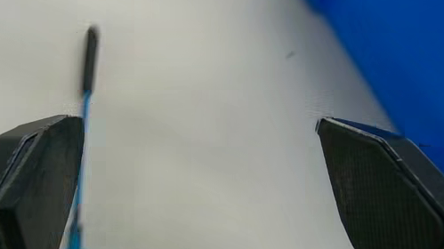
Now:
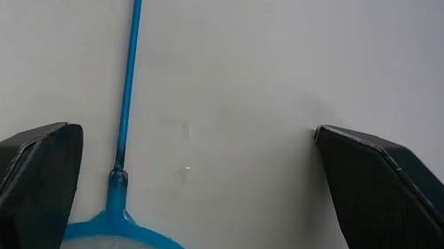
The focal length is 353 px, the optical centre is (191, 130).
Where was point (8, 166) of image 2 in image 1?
on the gripper
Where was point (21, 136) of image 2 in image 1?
on the gripper
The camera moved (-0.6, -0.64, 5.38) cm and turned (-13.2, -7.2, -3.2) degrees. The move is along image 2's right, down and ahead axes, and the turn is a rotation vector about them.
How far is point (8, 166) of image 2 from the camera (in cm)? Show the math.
Same point in image 1: it moves with the camera, so can't triangulate
Estimated depth ≈ 6.4 cm
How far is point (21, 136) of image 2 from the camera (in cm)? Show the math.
Same point in image 1: it moves with the camera, so can't triangulate
Estimated depth ≈ 7.7 cm
